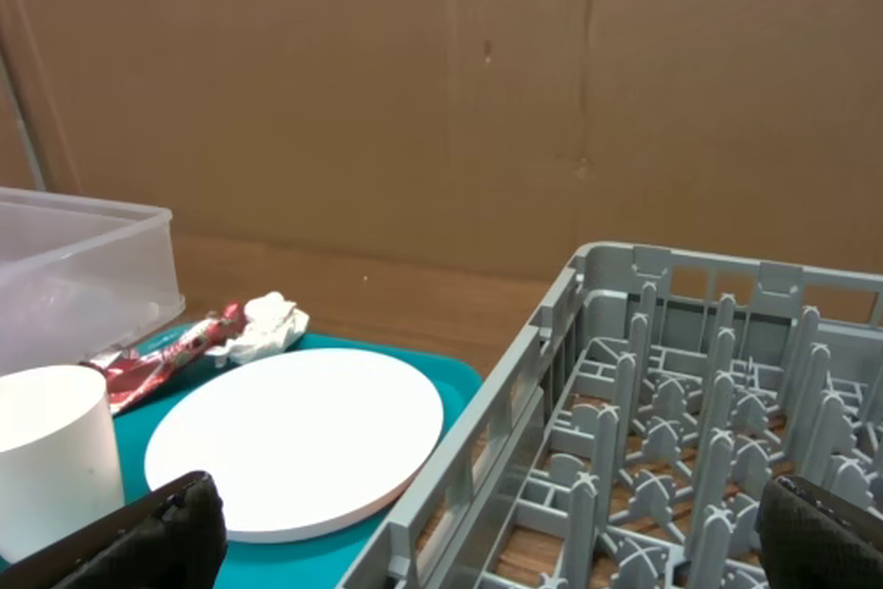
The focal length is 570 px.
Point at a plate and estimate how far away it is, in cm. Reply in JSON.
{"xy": [310, 429], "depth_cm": 40.4}
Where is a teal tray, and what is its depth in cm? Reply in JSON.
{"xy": [278, 579], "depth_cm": 29.7}
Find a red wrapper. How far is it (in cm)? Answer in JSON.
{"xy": [134, 371], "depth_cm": 43.3}
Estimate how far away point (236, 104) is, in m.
0.72
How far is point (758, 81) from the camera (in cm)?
51.3
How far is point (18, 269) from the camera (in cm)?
41.8
